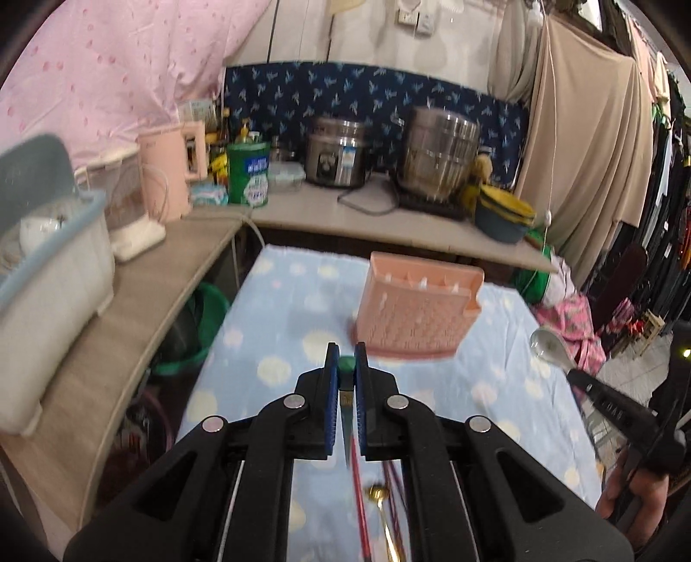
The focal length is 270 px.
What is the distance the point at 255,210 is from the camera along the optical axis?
2.349 ft

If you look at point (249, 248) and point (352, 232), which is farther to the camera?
point (249, 248)

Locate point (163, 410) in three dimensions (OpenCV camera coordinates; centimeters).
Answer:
(-41.8, 29.7, 44.5)

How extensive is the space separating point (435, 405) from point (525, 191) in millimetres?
1159

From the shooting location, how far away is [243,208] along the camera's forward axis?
25.87 inches

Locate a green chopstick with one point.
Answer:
[346,364]

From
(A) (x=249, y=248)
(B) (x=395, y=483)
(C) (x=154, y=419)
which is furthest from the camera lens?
(A) (x=249, y=248)

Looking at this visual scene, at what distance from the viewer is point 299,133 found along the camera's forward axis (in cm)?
107.4

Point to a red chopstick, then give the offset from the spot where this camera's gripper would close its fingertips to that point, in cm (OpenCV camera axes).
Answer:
(359, 496), offset (1.5, 21.1, 9.7)

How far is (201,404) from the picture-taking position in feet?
0.933

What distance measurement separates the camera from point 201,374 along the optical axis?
1.068 ft

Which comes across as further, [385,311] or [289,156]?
[289,156]

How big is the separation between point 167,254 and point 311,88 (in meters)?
0.931

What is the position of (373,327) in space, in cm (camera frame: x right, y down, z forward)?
(3.9, 6.7, 36.9)

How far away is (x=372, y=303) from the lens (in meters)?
0.345

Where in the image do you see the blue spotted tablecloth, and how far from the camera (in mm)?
[496, 368], 404 mm

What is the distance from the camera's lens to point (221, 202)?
673 mm

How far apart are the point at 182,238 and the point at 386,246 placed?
1.813 ft

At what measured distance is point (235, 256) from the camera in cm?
73.4

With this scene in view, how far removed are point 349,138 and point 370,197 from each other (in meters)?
0.227
